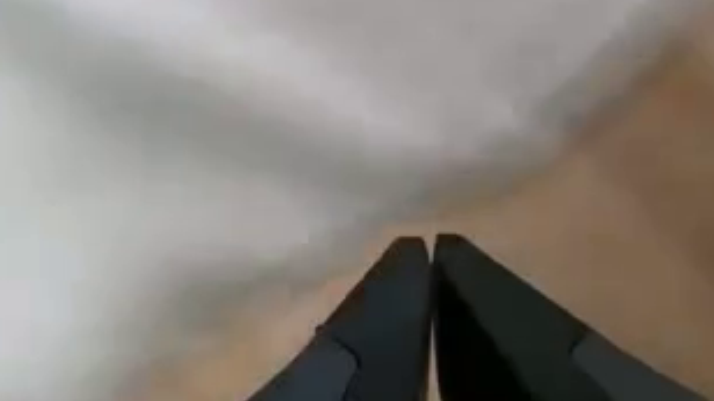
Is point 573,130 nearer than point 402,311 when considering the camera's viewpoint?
No

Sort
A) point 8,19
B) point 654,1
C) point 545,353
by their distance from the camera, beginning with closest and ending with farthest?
point 545,353 → point 654,1 → point 8,19

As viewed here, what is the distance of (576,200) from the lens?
14.7 centimetres

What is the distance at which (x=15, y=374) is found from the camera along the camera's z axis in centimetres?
18.0

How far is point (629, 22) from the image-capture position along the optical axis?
0.147 m

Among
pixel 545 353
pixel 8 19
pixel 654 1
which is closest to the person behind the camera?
pixel 545 353

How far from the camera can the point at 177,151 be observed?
0.173m

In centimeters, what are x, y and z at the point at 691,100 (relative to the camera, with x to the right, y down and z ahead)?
(6.5, -1.9, 14.3)

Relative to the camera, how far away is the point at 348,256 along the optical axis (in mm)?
159

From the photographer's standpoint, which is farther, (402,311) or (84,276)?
(84,276)

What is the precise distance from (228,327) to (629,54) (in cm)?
10.1

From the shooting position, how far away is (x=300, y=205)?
16.3cm

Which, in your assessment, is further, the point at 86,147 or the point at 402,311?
the point at 86,147

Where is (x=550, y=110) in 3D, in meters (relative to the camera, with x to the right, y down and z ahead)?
(0.039, -0.018, 0.150)

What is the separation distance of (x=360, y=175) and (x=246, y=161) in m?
0.027

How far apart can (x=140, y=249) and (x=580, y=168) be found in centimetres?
9.9

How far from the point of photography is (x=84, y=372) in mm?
174

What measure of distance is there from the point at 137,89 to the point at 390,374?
0.132 metres

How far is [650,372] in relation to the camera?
6.8 centimetres

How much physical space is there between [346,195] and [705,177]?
7.1cm

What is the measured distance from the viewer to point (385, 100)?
0.160 m

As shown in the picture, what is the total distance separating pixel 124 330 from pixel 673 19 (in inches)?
5.32

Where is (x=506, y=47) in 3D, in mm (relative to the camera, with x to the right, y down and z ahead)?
(31, -32, 154)
